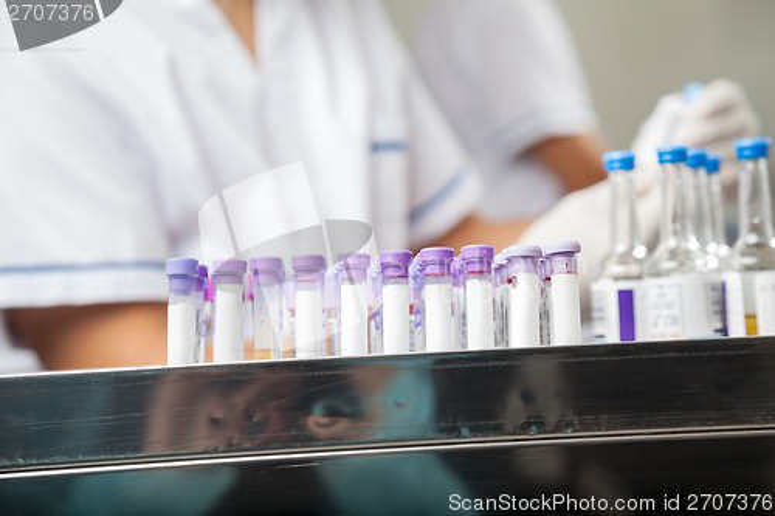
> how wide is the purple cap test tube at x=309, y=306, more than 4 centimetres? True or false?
false
